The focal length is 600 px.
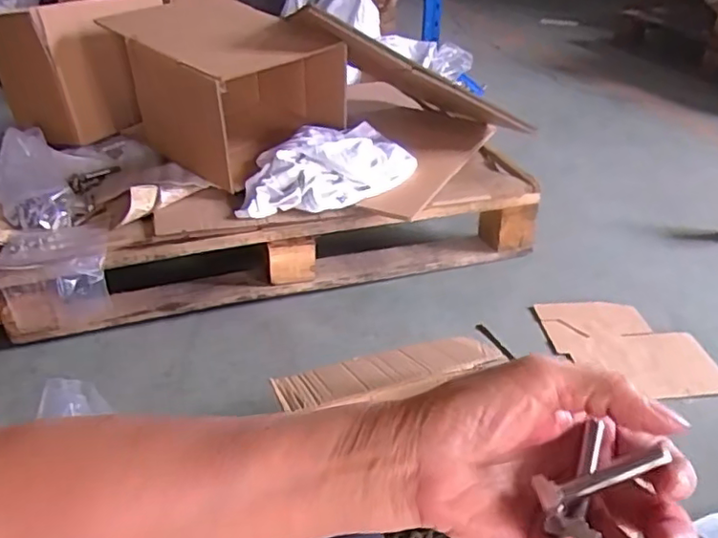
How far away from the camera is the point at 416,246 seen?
4.498 feet

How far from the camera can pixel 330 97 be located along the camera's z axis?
1457 millimetres

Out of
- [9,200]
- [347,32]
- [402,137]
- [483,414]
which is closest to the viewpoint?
[483,414]

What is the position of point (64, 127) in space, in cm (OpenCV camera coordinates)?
(-68.6, -33.0, 137.9)

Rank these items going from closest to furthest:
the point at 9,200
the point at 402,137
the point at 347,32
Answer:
the point at 9,200
the point at 347,32
the point at 402,137

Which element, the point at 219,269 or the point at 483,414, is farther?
the point at 219,269

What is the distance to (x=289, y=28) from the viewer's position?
124.9cm

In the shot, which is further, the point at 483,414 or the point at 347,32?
the point at 347,32

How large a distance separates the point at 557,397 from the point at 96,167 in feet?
4.18

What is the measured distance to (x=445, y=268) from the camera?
1345mm

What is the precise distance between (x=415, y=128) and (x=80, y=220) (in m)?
0.84

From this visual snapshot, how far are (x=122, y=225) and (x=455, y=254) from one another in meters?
0.71

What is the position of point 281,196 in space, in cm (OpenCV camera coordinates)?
(-14.9, -13.9, 114.9)

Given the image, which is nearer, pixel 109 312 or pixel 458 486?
pixel 458 486

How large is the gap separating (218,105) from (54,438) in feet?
3.04

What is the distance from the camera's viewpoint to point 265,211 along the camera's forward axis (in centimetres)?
115.5

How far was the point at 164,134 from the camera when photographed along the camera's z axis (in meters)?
1.32

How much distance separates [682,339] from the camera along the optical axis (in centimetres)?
111.6

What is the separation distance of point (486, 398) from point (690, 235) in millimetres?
1430

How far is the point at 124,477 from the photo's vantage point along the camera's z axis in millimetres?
265

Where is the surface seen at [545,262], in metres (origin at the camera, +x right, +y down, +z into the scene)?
(0.412, -0.015, 1.351)

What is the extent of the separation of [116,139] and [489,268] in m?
0.89

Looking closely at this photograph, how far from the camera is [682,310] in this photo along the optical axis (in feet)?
4.19
